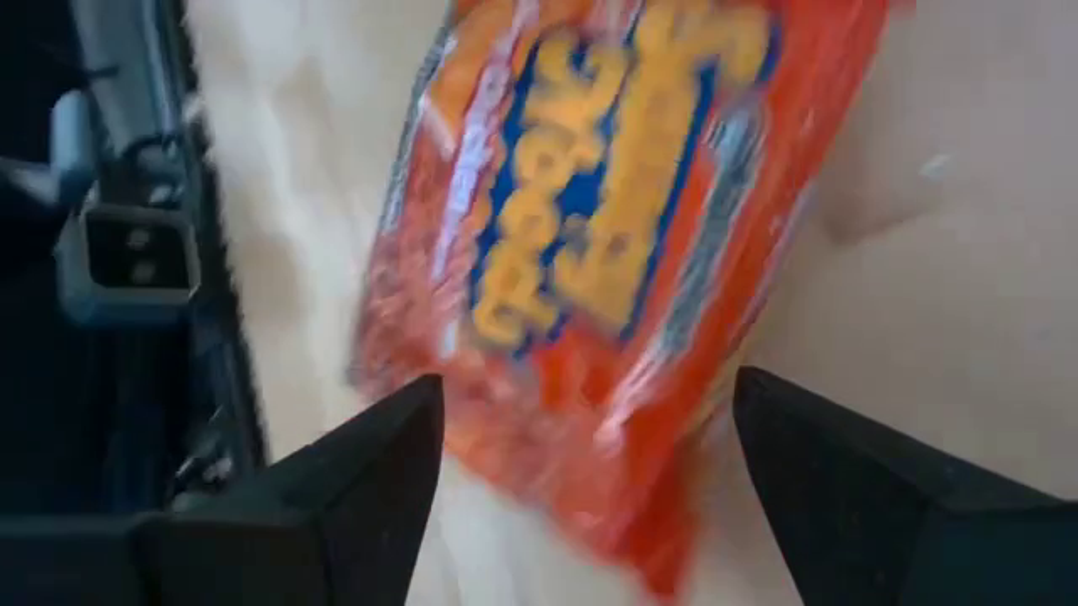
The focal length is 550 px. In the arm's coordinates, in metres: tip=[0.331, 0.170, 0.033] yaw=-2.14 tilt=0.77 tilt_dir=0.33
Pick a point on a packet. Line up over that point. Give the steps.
Packet: at (624, 253)
Going straight down, the gripper lands at: (605, 392)
Error right in the image ≈ 0.006 m
Error up in the image ≈ 0.028 m
Image right, in the arm's axes = (cos(yaw), sin(yaw)) = (cos(-2.14), sin(-2.14)) = (-0.539, -0.842)
Image up, in the arm's axes = (-sin(yaw), cos(yaw)) = (0.842, -0.539)
Move = error right * image right + error up * image up = 0.006 * (-0.539, -0.842) + 0.028 * (0.842, -0.539) = (0.020, -0.020) m
Target = tip + move = (0.331, 0.170) + (0.020, -0.020) = (0.351, 0.150) m
Length of the move = sqrt(0.020^2 + (-0.020)^2) = 0.028 m
Lined up before moving (within 0.02 m)? 0.028 >= 0.02, so no
